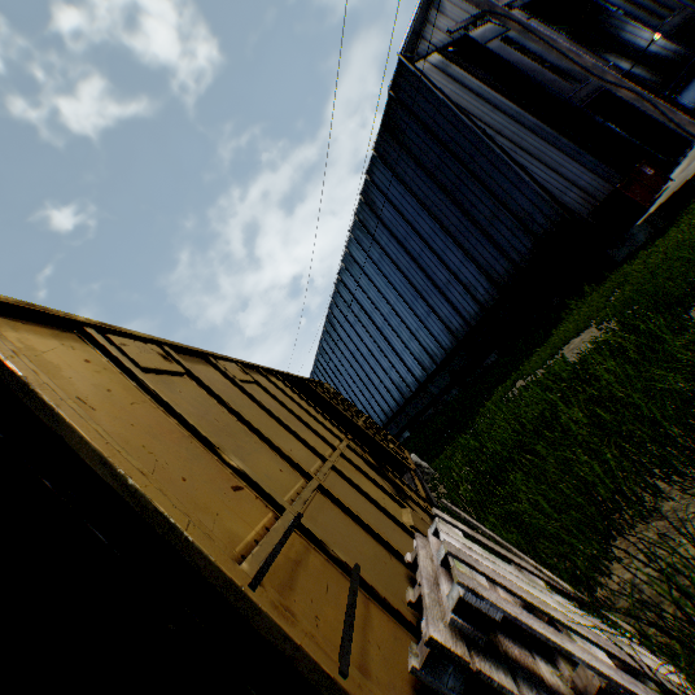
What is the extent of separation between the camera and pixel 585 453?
14.6ft

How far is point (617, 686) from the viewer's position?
1.56 m

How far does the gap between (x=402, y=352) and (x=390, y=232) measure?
26.0 ft

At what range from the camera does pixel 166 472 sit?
1.66m

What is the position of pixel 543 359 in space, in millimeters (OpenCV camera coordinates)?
(5206, 353, 11417)

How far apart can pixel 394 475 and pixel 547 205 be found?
41.5 feet

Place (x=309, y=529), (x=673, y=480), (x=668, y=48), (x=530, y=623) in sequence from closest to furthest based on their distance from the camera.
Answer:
(x=530, y=623) < (x=309, y=529) < (x=673, y=480) < (x=668, y=48)

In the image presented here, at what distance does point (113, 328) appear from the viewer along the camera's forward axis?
2.54 metres

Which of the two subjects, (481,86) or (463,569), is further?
(481,86)

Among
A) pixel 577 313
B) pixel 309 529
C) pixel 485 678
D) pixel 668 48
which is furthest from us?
pixel 668 48

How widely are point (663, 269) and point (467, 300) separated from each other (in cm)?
1194

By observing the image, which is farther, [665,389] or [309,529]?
[665,389]

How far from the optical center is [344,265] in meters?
28.4

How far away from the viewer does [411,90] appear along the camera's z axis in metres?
17.5

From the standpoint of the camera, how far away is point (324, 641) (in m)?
1.41

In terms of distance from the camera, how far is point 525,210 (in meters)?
15.7

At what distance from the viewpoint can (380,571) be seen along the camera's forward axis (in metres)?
2.41

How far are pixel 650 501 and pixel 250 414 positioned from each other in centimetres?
334

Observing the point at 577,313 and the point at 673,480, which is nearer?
the point at 673,480

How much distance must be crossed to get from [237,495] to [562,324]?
12477mm

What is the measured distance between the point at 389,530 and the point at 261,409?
5.12ft

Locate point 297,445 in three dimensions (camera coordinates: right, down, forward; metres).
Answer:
(-0.45, 0.88, 3.65)

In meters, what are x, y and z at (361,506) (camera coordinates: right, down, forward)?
(0.10, 1.31, 3.38)
